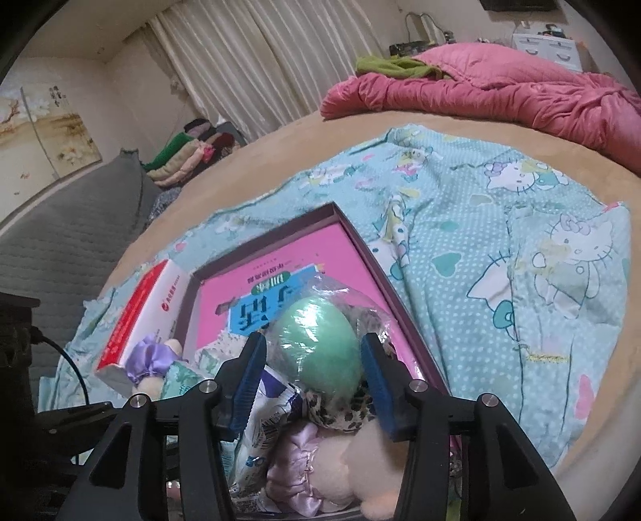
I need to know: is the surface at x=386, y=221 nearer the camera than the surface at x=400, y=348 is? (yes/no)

no

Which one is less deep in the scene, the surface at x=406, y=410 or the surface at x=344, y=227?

the surface at x=406, y=410

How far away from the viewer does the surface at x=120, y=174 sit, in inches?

47.3 inches

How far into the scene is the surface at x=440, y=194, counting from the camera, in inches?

10.3 inches

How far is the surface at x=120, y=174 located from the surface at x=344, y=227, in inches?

69.5 inches

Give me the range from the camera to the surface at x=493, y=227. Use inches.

7.6 inches

